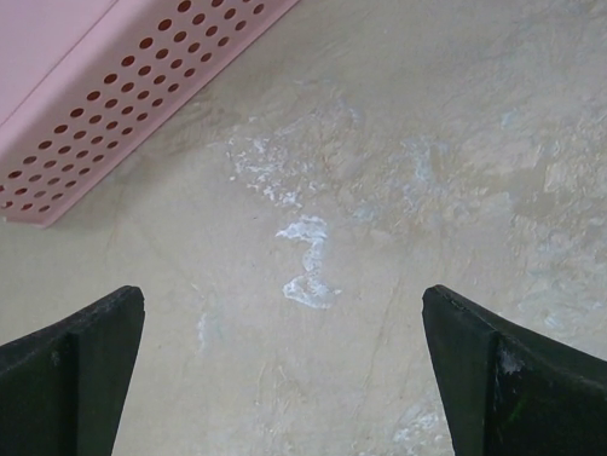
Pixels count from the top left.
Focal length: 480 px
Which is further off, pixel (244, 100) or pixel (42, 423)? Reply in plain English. Pixel (244, 100) is deeper.
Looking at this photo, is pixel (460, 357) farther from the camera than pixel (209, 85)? No
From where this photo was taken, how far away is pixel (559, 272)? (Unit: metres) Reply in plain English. Maybe 0.268 m.
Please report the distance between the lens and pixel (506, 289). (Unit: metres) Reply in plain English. Depth: 0.275 m.
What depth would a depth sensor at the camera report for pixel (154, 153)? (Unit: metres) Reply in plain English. The camera is 0.335 m from pixel (154, 153).
